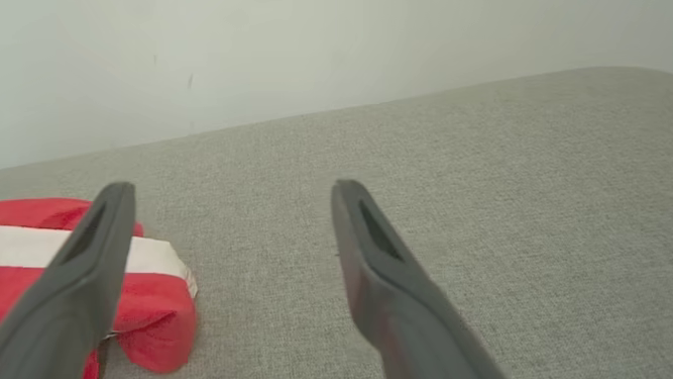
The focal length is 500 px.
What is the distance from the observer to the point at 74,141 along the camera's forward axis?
1.851 ft

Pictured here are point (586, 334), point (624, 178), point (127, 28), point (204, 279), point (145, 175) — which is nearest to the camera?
point (586, 334)

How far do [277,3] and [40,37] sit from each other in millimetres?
267

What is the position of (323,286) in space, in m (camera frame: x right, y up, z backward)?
(-0.007, -0.046, -0.247)

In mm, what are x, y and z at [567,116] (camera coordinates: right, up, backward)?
(162, 53, -380)

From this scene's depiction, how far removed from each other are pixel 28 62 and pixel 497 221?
51.0cm

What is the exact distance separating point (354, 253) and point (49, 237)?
6.31 inches

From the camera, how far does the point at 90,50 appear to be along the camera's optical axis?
0.510m

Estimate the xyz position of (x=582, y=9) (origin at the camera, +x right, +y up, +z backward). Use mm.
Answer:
(269, 199, -578)

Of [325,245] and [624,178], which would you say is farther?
[624,178]

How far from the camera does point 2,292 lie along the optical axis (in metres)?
0.165

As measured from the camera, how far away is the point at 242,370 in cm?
21.2

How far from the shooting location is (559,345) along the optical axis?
21.9 cm

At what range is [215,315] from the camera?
235 millimetres

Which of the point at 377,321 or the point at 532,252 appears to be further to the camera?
the point at 532,252

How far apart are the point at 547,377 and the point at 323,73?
0.426m

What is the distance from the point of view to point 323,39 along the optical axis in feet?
1.806

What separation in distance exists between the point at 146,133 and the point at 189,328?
1.399 ft

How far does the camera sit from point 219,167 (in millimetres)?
353

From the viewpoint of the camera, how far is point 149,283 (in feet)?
0.654

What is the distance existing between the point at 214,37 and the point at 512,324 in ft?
1.403

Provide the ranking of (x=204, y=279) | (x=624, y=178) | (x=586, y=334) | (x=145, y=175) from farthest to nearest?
(x=145, y=175), (x=624, y=178), (x=204, y=279), (x=586, y=334)

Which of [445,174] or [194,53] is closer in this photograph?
[445,174]
